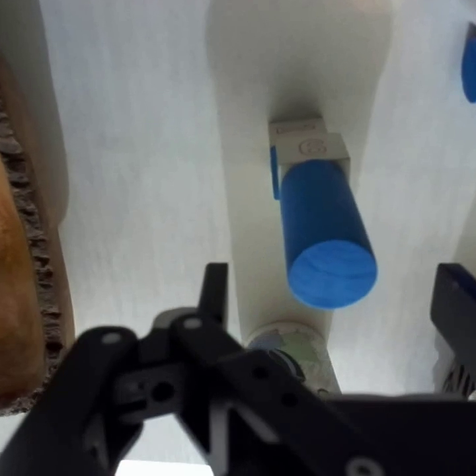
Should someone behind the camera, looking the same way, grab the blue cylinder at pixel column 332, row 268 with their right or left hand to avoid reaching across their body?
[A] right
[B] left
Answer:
A
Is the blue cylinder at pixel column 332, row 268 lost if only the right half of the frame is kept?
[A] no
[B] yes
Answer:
A
